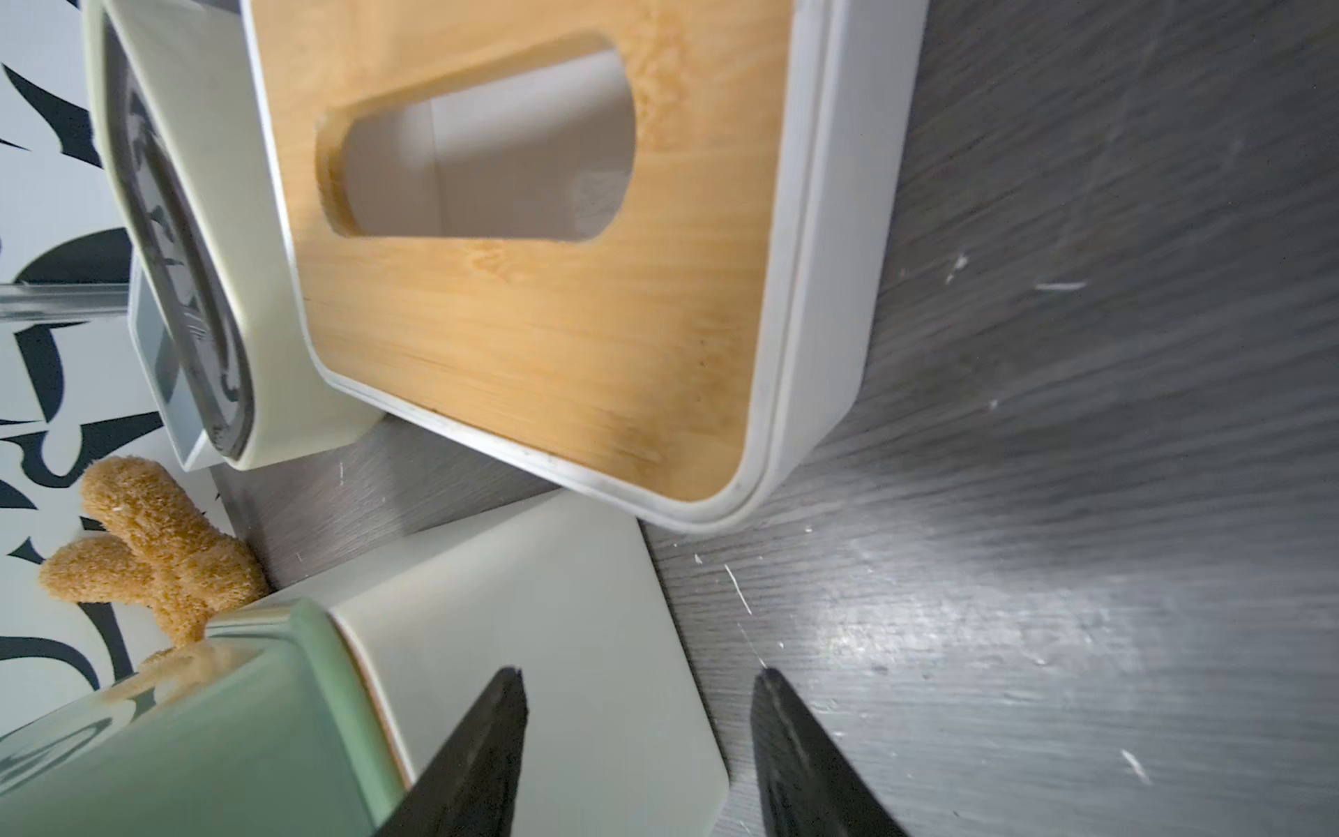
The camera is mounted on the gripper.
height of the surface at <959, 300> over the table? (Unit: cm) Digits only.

0

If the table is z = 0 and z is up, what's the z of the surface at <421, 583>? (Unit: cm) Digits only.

7

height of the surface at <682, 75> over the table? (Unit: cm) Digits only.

5

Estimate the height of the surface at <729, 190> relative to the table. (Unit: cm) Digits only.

5

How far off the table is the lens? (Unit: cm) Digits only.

12

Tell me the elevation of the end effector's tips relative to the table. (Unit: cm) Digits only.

6

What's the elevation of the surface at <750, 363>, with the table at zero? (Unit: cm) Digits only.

5

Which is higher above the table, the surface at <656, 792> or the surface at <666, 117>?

surface at <666, 117>

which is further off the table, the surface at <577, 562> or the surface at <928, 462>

surface at <577, 562>

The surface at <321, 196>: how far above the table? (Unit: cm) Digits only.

6

